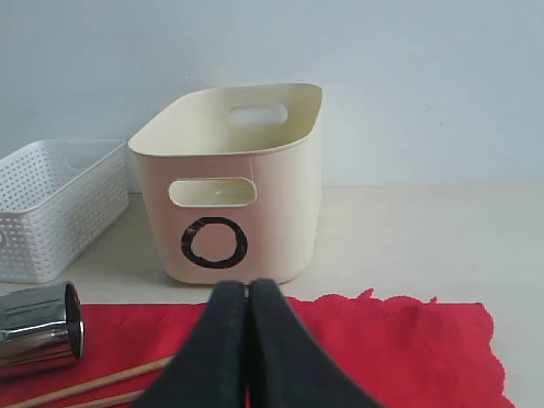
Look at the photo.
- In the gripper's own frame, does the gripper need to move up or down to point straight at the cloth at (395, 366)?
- It's down.
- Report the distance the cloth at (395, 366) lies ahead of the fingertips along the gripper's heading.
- Something like 21.6cm.
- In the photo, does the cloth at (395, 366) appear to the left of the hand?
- no
